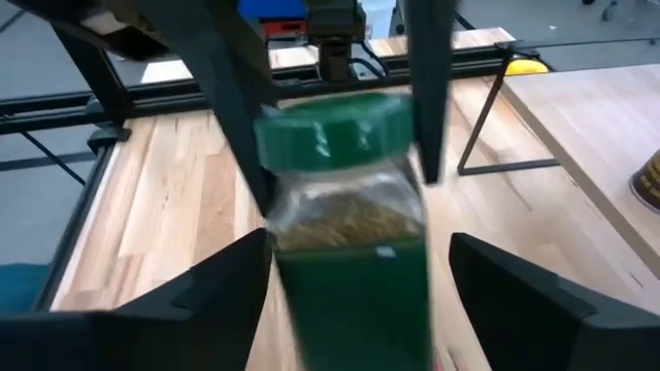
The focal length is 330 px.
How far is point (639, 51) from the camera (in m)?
2.080
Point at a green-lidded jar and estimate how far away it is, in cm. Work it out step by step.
Pixel: (344, 216)
Endpoints: (274, 244), (423, 229)
Apparent span = sqrt((423 - 274)**2 + (244 - 229)**2) = 150 px
True span ~ 4.0 cm
Depth = focal length * true span / apparent span = 330 * 4.0 / 150 = 8.8 cm
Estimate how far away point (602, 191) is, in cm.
23.2
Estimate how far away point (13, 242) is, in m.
1.284
